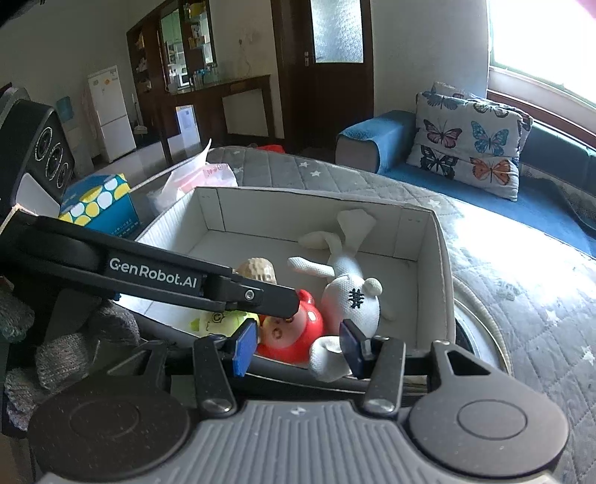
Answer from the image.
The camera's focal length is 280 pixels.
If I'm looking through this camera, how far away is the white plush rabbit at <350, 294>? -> 20.3 cm
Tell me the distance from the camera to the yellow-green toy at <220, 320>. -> 19.3 cm
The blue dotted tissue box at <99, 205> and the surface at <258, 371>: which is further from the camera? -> the blue dotted tissue box at <99, 205>
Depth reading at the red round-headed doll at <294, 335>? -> 18.1 cm
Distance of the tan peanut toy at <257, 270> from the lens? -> 23.8 cm
